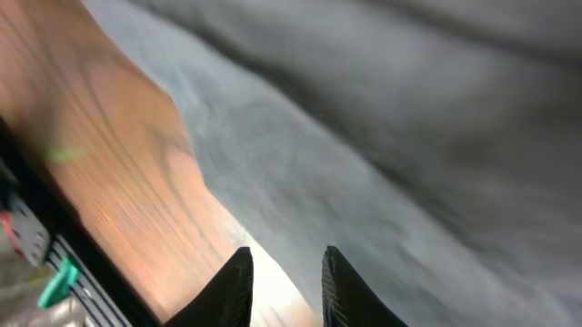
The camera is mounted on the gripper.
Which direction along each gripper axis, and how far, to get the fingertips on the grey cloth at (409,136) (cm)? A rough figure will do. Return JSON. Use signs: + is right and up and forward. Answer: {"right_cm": 6, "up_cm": 2, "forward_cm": 8}
